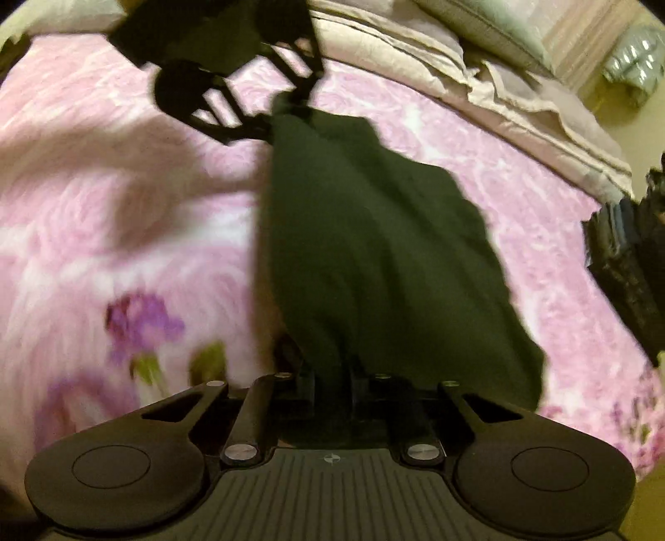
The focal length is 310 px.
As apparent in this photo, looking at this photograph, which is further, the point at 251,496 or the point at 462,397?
the point at 462,397

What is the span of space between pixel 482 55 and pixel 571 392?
25.92 inches

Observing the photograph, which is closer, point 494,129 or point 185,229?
point 185,229

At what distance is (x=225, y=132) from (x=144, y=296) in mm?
131

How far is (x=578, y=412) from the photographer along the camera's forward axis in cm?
25.7

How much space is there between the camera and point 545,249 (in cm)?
37.8

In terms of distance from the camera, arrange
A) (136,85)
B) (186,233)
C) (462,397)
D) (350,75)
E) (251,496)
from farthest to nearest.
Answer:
(350,75) → (136,85) → (186,233) → (462,397) → (251,496)

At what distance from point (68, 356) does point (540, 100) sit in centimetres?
86.3

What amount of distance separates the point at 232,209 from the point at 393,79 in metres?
0.460

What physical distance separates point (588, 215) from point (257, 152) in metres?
0.780

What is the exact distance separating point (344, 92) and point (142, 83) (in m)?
0.295

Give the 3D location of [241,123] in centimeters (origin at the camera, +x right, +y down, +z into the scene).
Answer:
(-6.5, -12.4, 20.1)

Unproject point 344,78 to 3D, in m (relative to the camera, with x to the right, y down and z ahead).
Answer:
(0.026, -0.351, 0.427)

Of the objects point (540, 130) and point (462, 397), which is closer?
point (462, 397)

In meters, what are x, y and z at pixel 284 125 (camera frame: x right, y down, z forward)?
(-0.033, -0.121, 0.205)

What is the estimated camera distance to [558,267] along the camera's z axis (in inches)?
14.62

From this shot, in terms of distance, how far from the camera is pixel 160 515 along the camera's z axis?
0.111 feet

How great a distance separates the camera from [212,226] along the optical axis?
21.9 centimetres

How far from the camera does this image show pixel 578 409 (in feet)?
0.848

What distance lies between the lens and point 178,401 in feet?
0.239

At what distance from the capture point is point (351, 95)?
398mm

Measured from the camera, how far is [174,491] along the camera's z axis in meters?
0.040

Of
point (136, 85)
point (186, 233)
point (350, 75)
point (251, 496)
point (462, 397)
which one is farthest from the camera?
point (350, 75)
